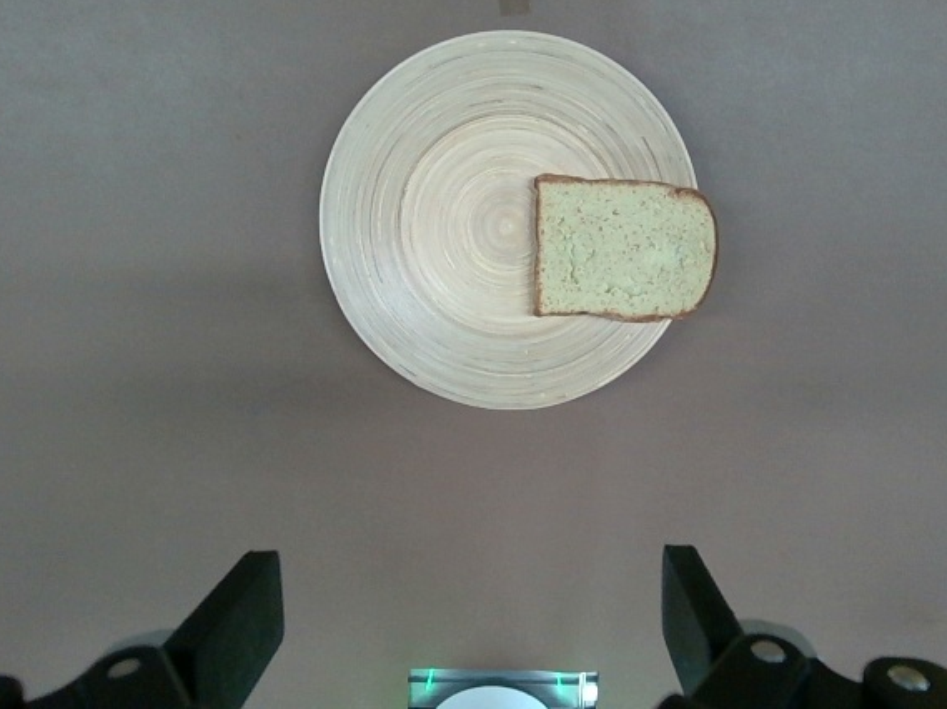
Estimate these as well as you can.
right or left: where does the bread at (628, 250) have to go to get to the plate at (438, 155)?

Left.

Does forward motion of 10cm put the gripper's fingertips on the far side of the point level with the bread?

No.

